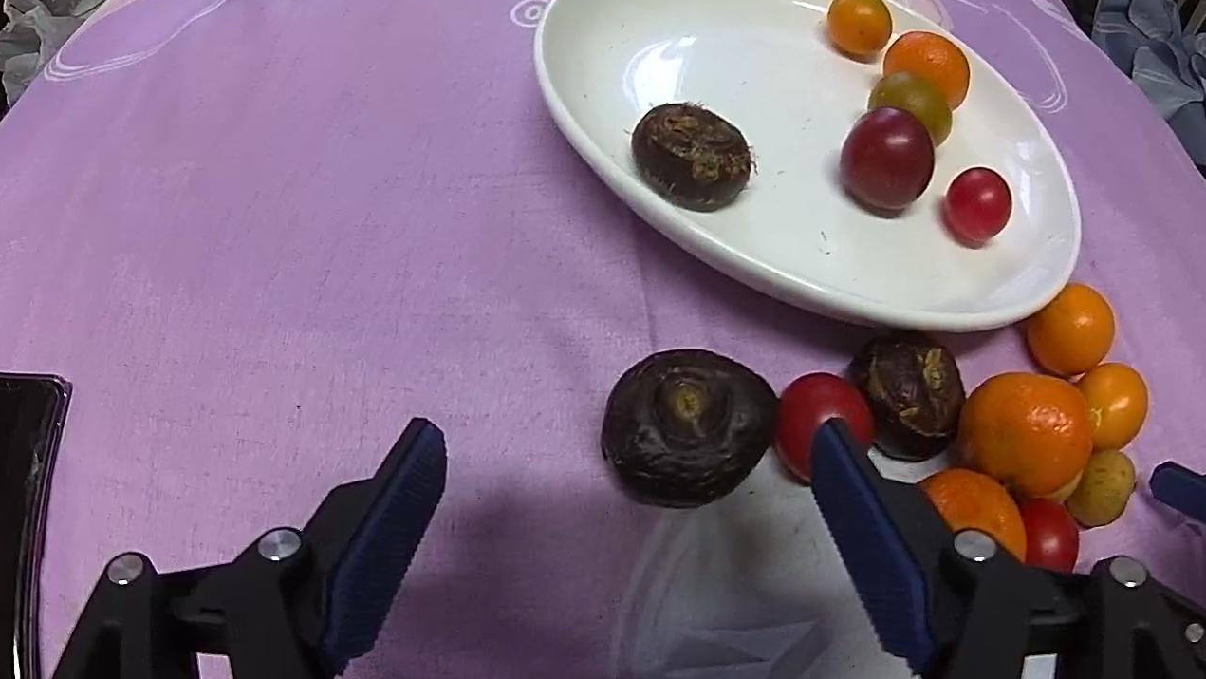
Depth relative to the camera, the dark chestnut vs the white oval plate near (731, 34): closer or farther?

closer

Can you confirm whether the dark chestnut is narrower than 1.1in?

no

Which side of the dark red fruit near (887, 158) is the dark chestnut on in the image, left or right?

left

Answer right or left: where is the red cherry tomato near (977, 205) relative to the dark chestnut in the photo?

right

Toward the white oval plate near (731, 34), how far does the red cherry tomato near (977, 205) need to go in each camera direction: left/right, up/down, forward/back?

3in to the left, 4in up, 3in forward

If the robot picked up the dark chestnut, which way would it have to carry it in the image to reach the white oval plate near (731, 34), down or up?

up

Which vertical direction in the frame gets the dark red fruit near (887, 158) over to the white oval plate near (731, 34)?

up

